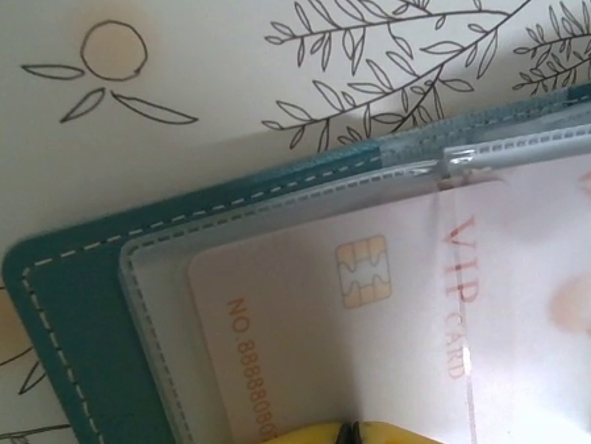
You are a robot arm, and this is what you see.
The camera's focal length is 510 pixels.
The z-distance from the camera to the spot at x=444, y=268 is 9 cm.
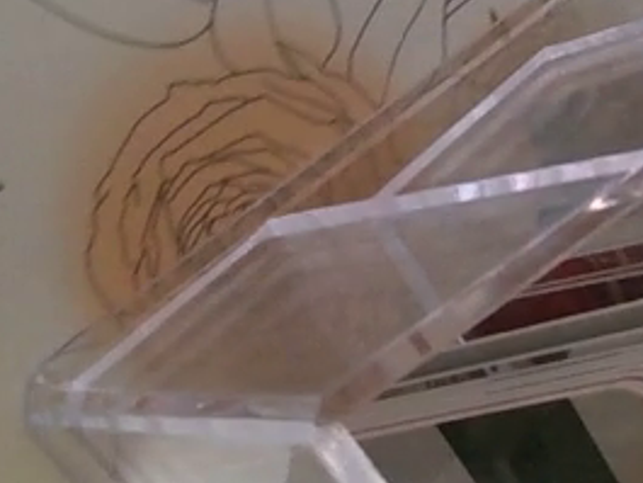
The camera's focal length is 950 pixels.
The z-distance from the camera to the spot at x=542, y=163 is 9 cm.
